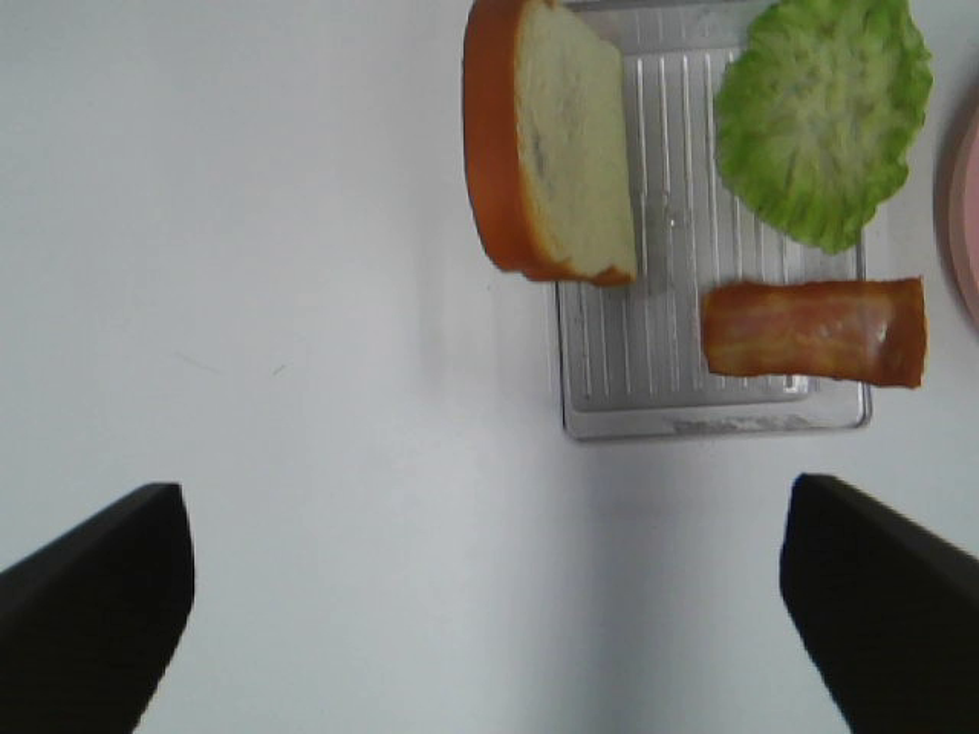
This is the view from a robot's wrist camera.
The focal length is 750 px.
To slide the bacon to the horizontal centre of the photo, which way should it move, right or left?
left
If the bacon were slid sideways to the farther side edge of the photo, which edge would it reach, left or right?
left
